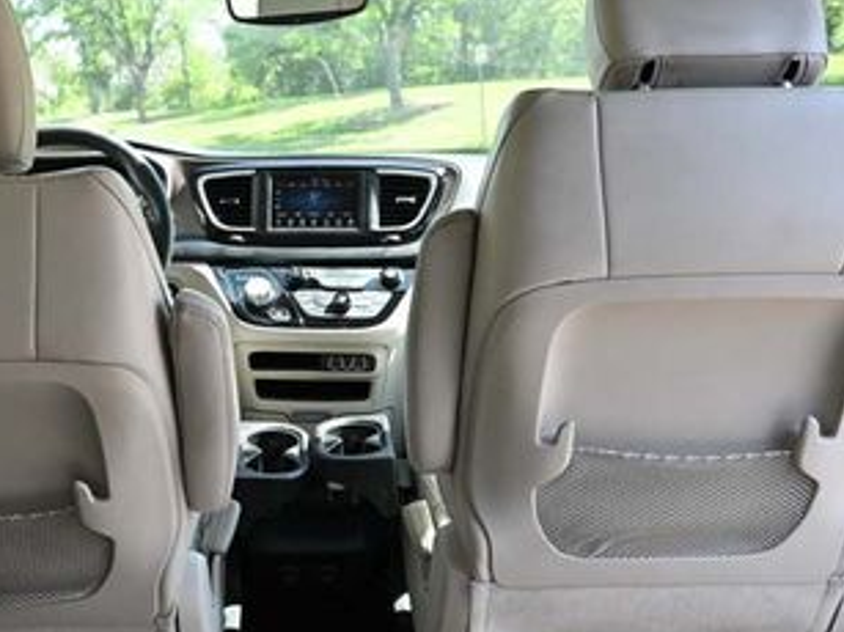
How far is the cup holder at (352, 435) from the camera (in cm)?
186.0
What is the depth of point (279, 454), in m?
1.760
